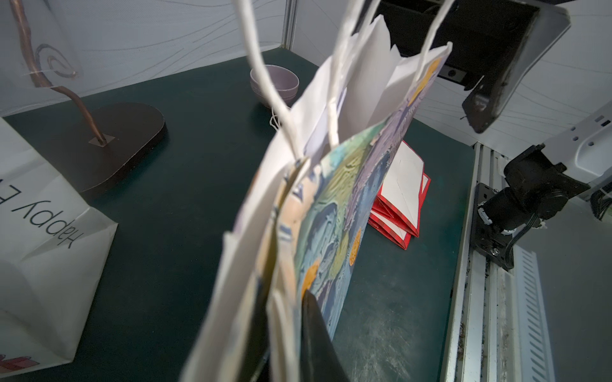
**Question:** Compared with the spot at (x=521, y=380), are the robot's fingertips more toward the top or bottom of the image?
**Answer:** Top.

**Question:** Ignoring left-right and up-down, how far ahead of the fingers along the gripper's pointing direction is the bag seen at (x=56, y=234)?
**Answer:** 102 millimeters.

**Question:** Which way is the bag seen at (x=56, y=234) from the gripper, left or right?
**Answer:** Left.

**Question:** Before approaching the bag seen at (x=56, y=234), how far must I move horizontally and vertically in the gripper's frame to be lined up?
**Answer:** Left: 238 millimeters, then down: 46 millimeters.

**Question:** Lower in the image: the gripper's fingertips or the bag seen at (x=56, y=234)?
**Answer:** The gripper's fingertips.

